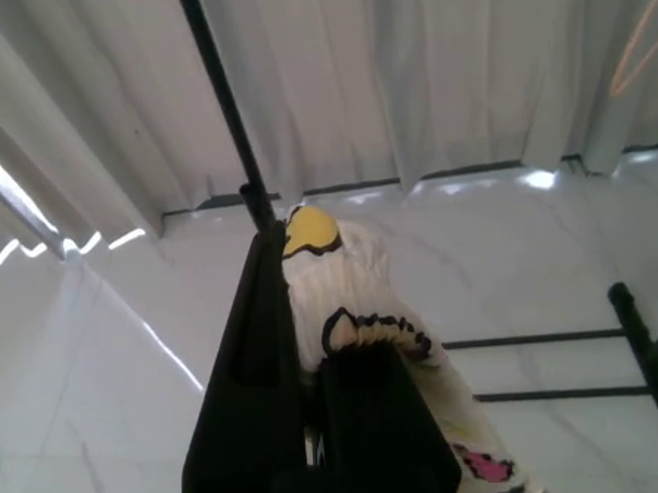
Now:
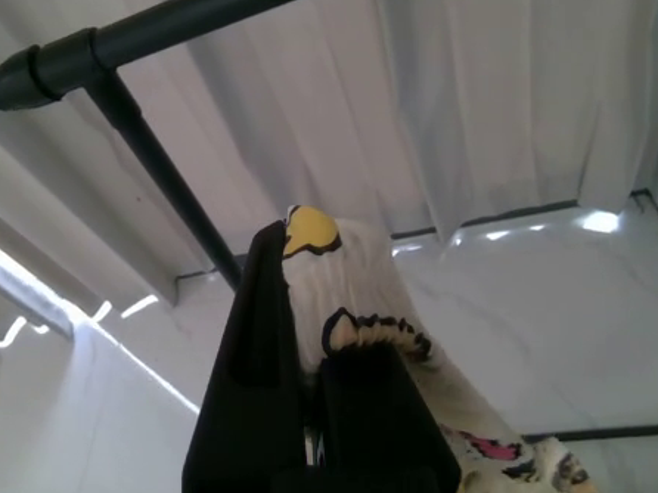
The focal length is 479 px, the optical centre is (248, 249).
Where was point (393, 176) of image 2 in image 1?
[366, 127]
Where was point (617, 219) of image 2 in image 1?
[553, 177]
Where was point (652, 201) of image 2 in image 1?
[581, 164]
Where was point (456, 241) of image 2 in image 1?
[417, 191]
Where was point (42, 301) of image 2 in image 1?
[36, 224]
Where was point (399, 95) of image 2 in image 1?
[376, 48]
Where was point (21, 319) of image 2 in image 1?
[14, 241]
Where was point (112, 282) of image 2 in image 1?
[104, 213]
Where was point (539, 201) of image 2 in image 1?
[489, 159]
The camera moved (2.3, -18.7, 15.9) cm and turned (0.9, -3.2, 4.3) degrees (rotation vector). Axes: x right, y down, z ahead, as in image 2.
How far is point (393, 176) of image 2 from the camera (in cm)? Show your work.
Match in image 1: (366, 127)
Lens distortion: small
With the camera's turn undone = (366, 127) rotated by (-0.9, 3.2, -4.3) degrees = (385, 124)
Parallax in y = 124 − 176 = -52 px
Pixels from centre = 124 − 249 = -125 px
Depth = (focal length × move down − pixels from centre × move ahead) / parallax = (479 × (-18.7) − (-125) × 15.9) / (-52) = (-8957.3 − (-1987.5)) / (-52) = -6969.8 / (-52) = 134.0 cm
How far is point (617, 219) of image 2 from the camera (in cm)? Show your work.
Match in image 1: (553, 177)
Lens distortion: small
With the camera's turn undone = (553, 177) rotated by (-0.9, 3.2, -4.3) degrees = (585, 158)
Parallax in y = 158 − 219 = -61 px
Pixels from centre = 158 − 249 = -91 px
Depth = (focal length × move down − pixels from centre × move ahead) / parallax = (479 × (-18.7) − (-91) × 15.9) / (-61) = (-8957.3 − (-1446.9)) / (-61) = -7510.4 / (-61) = 123.1 cm
